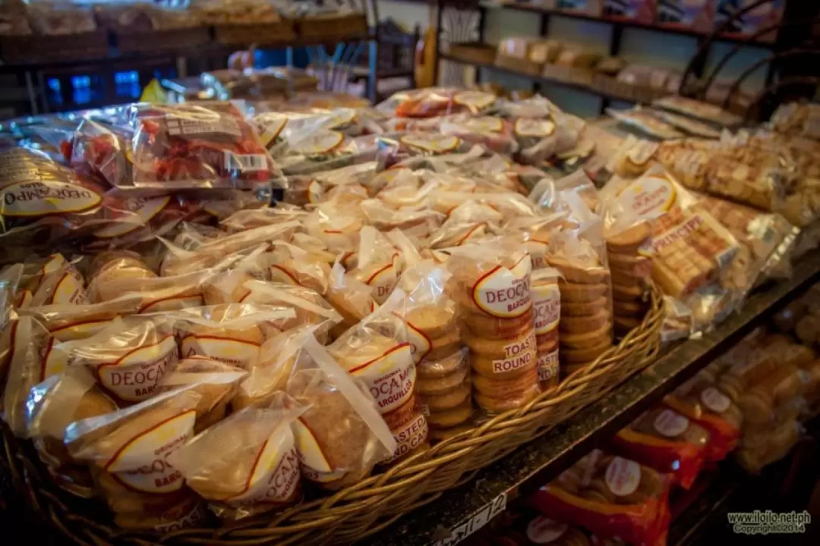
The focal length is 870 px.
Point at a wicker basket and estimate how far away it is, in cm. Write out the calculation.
Pixel: (162, 39)
Endpoints: (115, 42), (210, 36)
Span in pixels = sqrt((210 - 115)^2 + (42 - 36)^2) = 95 px
True span: about 25.9 cm
Depth = focal length * true span / span in pixels = 870 * 25.9 / 95 = 237.2 cm
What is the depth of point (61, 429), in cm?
82.3
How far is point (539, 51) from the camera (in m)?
3.284
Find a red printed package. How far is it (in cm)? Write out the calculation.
Pixel: (665, 444)
Endpoints: (622, 430), (704, 457)
Span in pixels = sqrt((704 - 622)^2 + (457 - 430)^2) = 86 px
True span: about 14.7 cm
Depth = focal length * true span / span in pixels = 870 * 14.7 / 86 = 148.7 cm
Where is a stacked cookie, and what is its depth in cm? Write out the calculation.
Pixel: (440, 368)
Endpoints: (430, 305), (452, 434)
Span in pixels = sqrt((452 - 430)^2 + (434 - 305)^2) = 131 px
True span: about 14.7 cm
Depth = focal length * true span / span in pixels = 870 * 14.7 / 131 = 97.6 cm
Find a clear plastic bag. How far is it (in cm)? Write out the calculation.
Pixel: (196, 148)
Endpoints: (132, 140), (272, 160)
Span in pixels = sqrt((272 - 132)^2 + (160 - 140)^2) = 141 px
True span: about 19.2 cm
Depth = focal length * true span / span in pixels = 870 * 19.2 / 141 = 118.5 cm
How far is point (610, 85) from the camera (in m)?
2.954
